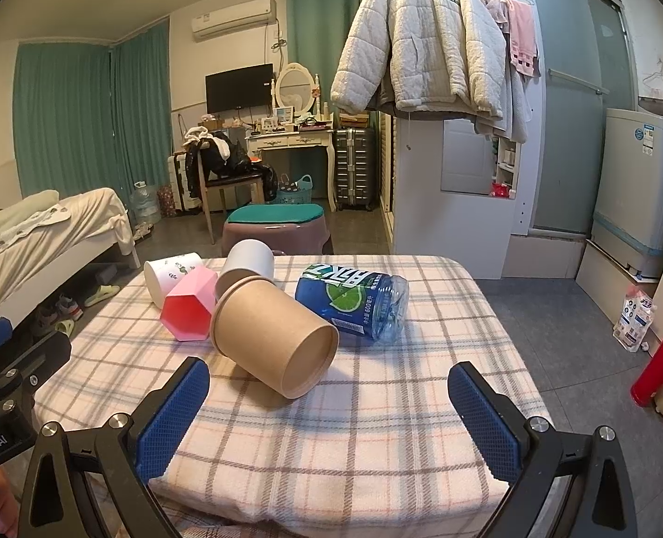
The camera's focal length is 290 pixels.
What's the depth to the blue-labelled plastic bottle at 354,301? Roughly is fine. ~11 in.
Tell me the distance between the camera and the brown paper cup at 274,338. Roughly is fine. ~8 in.
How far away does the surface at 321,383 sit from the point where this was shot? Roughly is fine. ~10 in.
